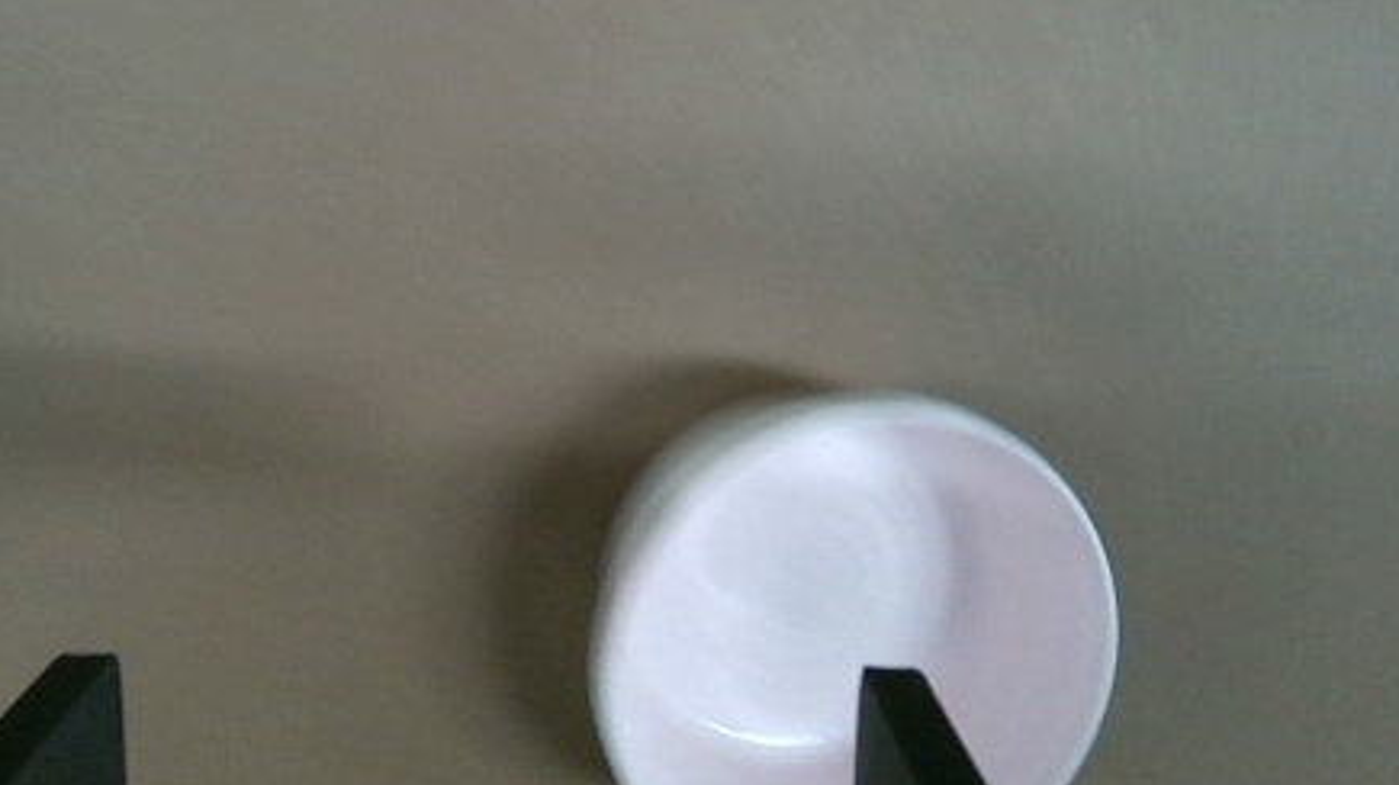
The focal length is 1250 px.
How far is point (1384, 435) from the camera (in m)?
0.333
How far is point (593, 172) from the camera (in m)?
0.290
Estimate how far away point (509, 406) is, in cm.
29.5
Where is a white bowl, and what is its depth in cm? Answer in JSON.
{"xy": [805, 542], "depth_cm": 28.4}
